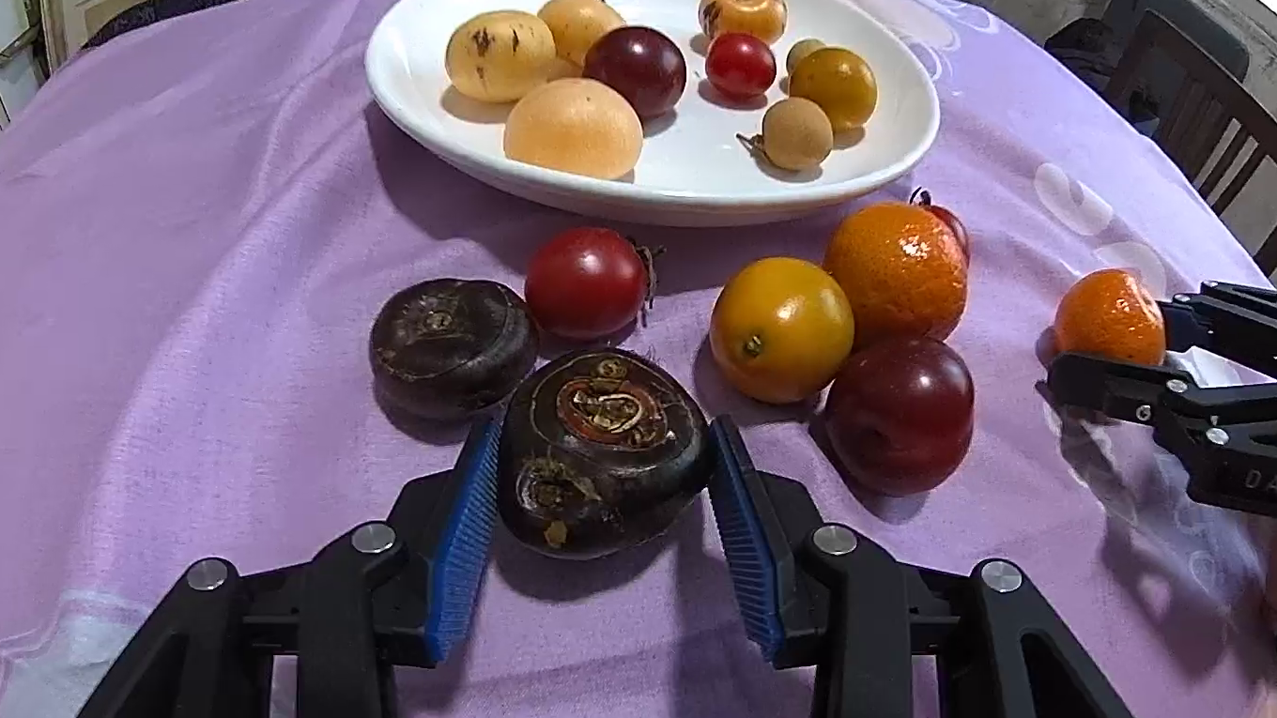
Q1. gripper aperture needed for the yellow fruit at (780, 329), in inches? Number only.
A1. 1.4

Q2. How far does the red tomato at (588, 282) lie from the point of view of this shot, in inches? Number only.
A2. 6.0

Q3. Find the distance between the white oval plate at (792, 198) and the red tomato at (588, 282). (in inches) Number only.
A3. 2.5

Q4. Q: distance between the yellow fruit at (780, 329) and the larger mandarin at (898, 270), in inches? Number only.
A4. 1.6

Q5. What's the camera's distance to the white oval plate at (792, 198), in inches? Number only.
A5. 6.3

